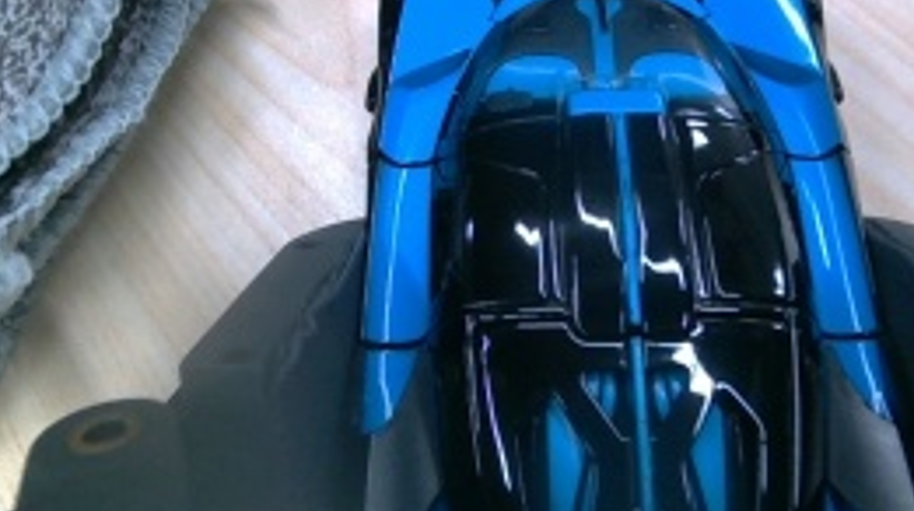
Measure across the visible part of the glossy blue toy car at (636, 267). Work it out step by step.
True size ~ 5.3 cm
Edges: (365, 267), (866, 267)
Size in the image = 866 - 365 = 501 px
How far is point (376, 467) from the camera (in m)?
0.070
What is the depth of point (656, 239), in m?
0.074
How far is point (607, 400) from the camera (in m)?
0.069
